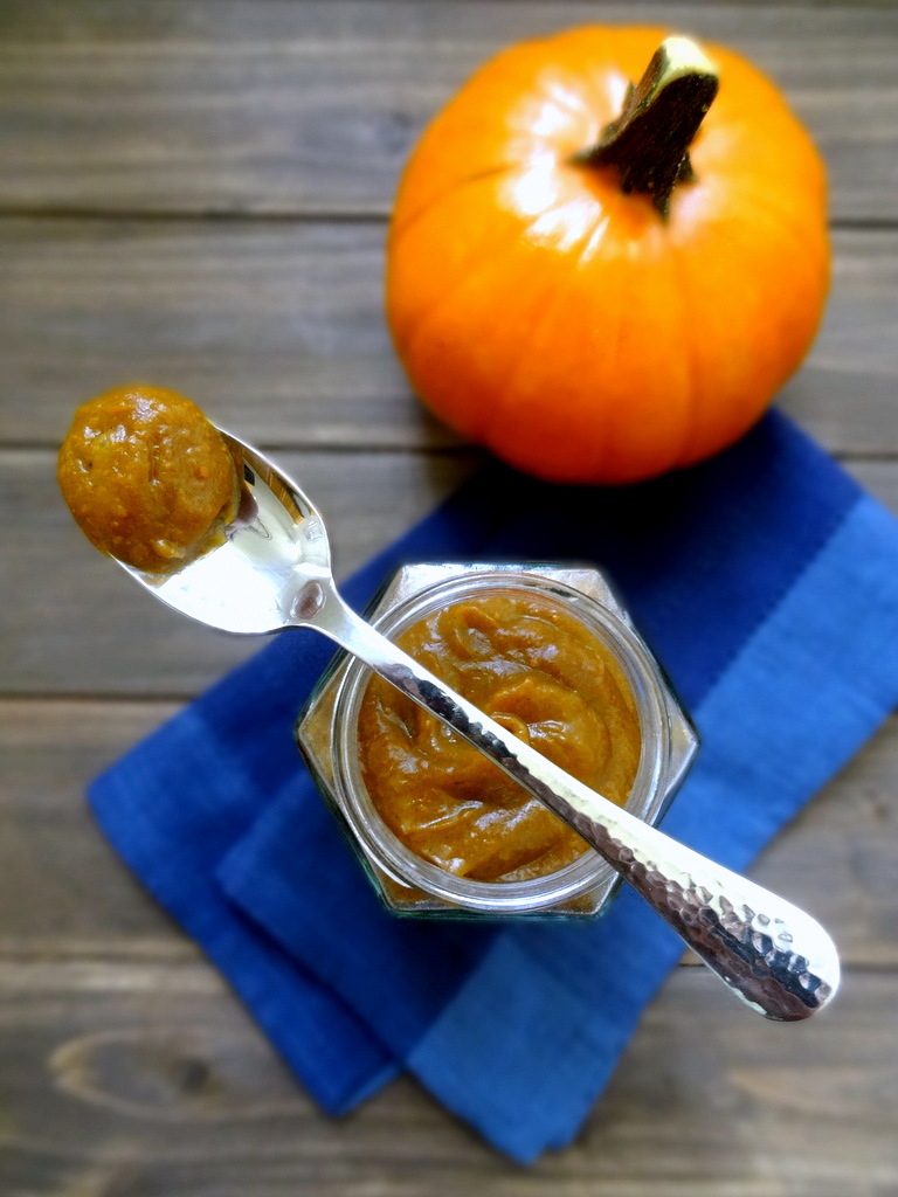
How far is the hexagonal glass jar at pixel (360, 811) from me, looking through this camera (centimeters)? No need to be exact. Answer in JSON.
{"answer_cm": 30}
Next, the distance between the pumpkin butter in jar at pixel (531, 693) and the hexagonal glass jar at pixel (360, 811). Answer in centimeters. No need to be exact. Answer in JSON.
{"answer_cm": 4}
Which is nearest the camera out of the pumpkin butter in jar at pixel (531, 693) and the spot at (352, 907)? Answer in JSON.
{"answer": "pumpkin butter in jar at pixel (531, 693)"}
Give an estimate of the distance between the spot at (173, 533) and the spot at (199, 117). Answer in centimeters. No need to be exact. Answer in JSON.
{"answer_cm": 15}
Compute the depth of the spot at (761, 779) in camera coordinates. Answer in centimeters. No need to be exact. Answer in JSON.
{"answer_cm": 37}
